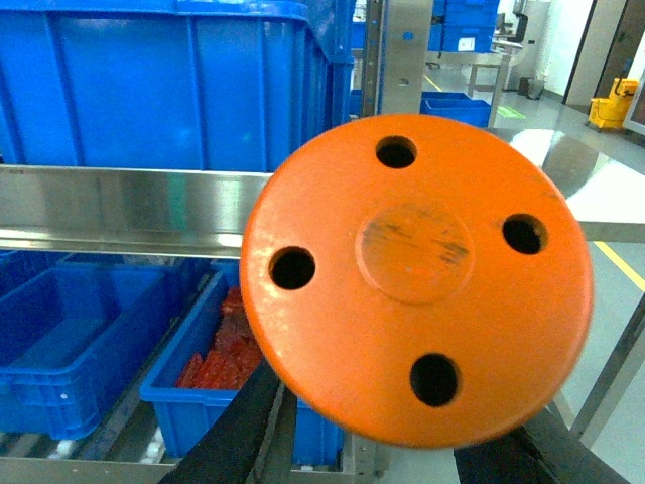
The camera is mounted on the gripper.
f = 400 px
Out of point (143, 345) and point (483, 330), the one further from the camera is point (143, 345).
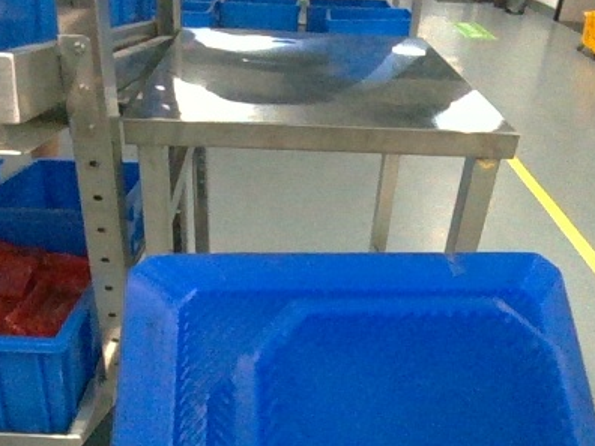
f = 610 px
Out of point (65, 18) and point (472, 122), the one further from the camera is point (472, 122).
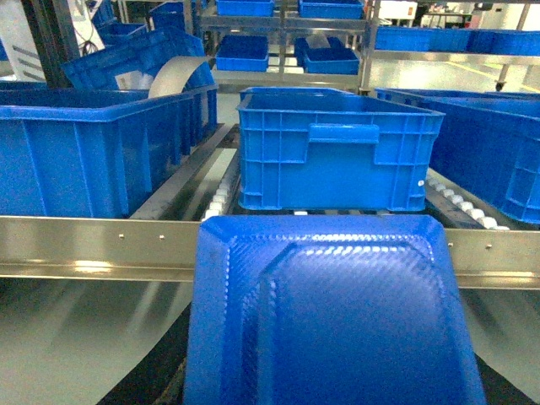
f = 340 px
Out of point (346, 233) and point (311, 131), the one further from the camera is point (311, 131).
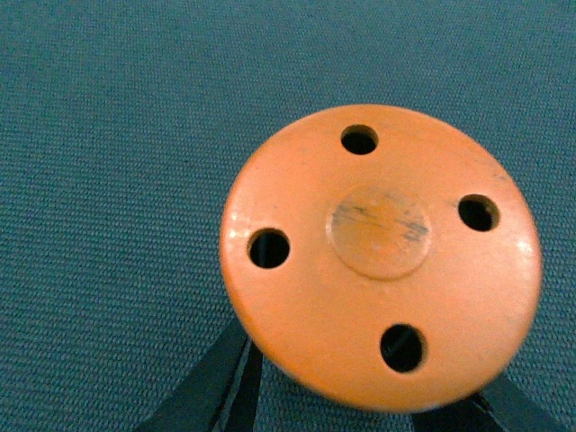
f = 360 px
Out of point (283, 274) and point (174, 310), the one further from the camera is point (174, 310).
